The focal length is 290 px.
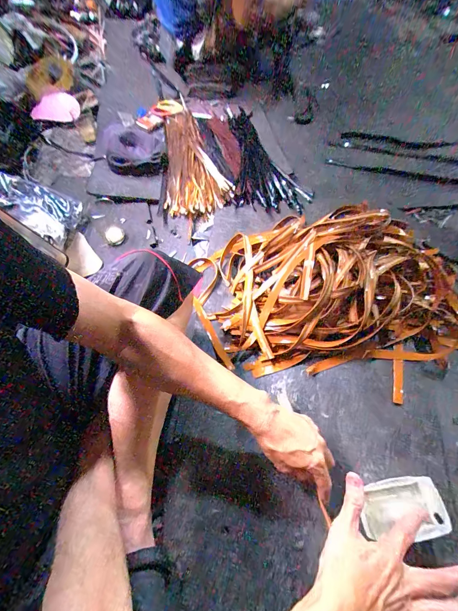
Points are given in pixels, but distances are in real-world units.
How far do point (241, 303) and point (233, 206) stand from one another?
34.2 centimetres

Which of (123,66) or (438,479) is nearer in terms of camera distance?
(438,479)

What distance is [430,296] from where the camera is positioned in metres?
0.566

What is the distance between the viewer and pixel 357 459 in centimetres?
45.6

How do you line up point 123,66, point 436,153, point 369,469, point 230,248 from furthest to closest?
1. point 123,66
2. point 436,153
3. point 230,248
4. point 369,469

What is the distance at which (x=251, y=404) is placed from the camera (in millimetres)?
387

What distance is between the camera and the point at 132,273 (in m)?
0.434

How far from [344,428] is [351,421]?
1.6cm

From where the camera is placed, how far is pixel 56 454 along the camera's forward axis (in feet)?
1.214

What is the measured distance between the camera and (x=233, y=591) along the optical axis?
0.379 metres

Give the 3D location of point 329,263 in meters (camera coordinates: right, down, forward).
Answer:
(0.191, -0.078, 0.548)

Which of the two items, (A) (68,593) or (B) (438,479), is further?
(B) (438,479)

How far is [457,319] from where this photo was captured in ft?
1.879

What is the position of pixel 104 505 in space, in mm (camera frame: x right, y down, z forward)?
(-168, 272, 396)

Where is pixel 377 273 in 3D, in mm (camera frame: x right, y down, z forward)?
(281, -60, 547)

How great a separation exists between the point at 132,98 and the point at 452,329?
4.639ft

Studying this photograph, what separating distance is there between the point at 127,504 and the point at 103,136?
43.85 inches

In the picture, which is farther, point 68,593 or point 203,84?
point 203,84

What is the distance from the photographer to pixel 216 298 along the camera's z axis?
63.5 cm

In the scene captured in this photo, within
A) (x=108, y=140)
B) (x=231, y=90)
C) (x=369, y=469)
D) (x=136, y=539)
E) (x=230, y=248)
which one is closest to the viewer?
(x=136, y=539)

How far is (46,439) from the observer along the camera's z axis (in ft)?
1.207

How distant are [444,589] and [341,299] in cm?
37.3

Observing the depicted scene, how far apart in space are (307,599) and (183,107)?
55.06 inches
